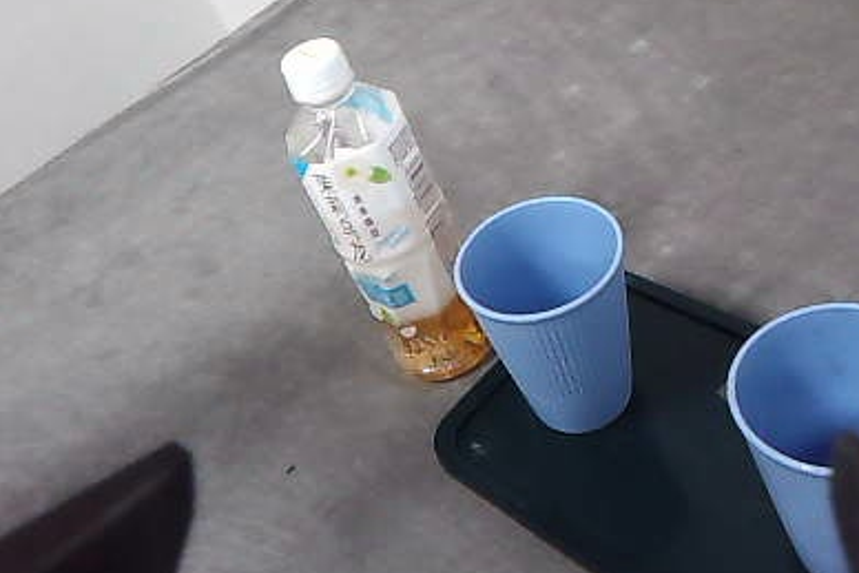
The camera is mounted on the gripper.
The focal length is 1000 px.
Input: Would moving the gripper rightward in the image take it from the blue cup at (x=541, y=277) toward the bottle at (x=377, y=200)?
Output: no
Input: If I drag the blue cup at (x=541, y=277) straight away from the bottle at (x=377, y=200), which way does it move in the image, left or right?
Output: right
